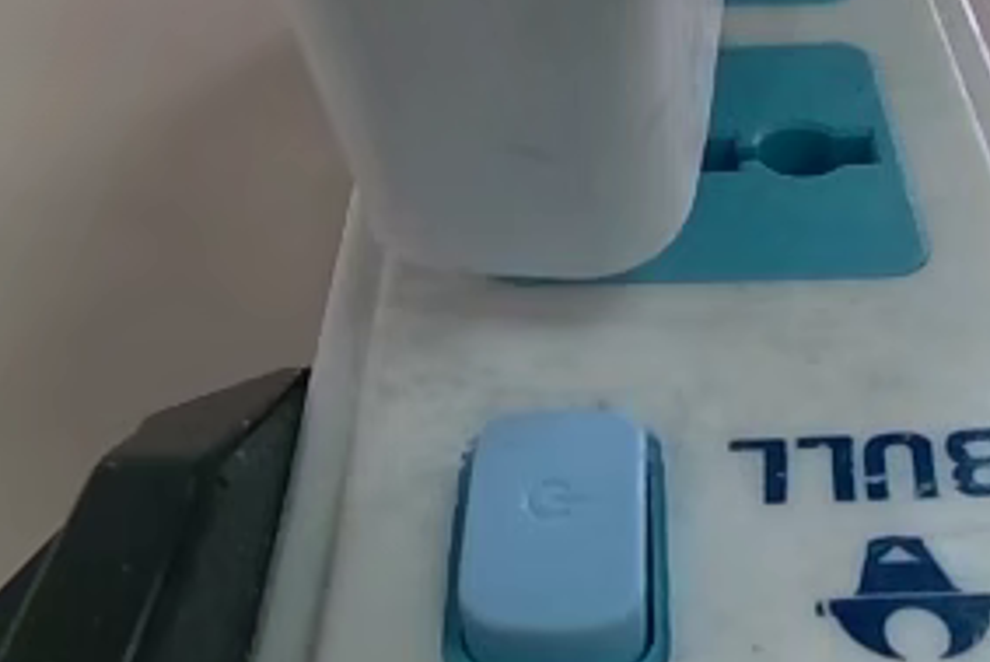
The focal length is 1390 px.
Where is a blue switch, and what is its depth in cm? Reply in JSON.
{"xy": [557, 590], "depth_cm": 7.7}
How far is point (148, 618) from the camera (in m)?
0.069
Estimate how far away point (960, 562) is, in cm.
8.1
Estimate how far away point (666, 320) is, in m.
0.093
